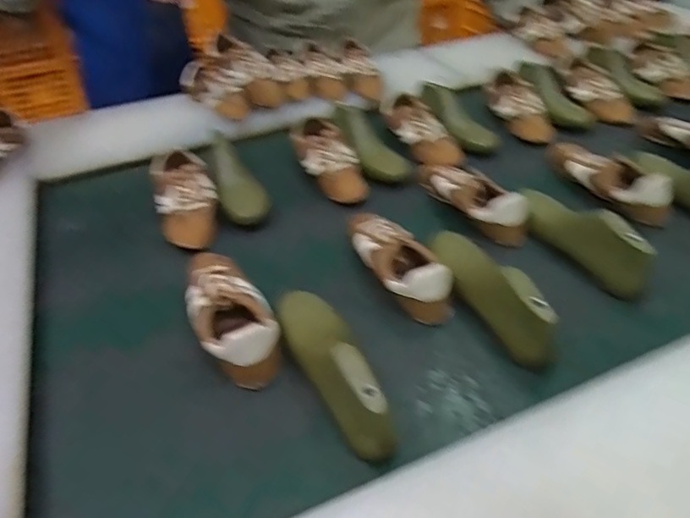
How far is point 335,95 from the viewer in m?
1.247

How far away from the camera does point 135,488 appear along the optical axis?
56.5 cm

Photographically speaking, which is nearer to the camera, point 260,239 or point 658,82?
point 260,239

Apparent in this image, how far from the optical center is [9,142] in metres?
1.017

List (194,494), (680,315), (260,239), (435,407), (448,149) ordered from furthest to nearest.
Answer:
(448,149)
(260,239)
(680,315)
(435,407)
(194,494)

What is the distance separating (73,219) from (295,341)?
1.710 feet

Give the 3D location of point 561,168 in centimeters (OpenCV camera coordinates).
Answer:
(41.9, -17.6, 99.3)

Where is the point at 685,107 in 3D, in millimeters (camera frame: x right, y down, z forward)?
(822, -364, 1242)

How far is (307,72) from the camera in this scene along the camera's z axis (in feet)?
3.994

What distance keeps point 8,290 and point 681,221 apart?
46.57 inches

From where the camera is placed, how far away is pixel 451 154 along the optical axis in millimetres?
1079

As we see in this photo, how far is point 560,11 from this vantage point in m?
1.464

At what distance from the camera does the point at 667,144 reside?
1.090 metres

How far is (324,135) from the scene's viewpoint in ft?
3.384

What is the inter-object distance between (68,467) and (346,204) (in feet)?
2.017

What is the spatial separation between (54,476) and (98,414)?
0.077m

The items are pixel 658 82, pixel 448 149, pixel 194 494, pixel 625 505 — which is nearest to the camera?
pixel 625 505

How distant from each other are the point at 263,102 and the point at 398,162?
413 millimetres

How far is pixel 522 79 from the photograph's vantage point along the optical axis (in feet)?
4.033

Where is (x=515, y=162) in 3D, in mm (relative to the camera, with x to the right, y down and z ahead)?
(376, -214, 1135)

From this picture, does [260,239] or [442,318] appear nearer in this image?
[442,318]

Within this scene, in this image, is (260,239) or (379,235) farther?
(260,239)

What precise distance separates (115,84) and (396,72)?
74.0 cm
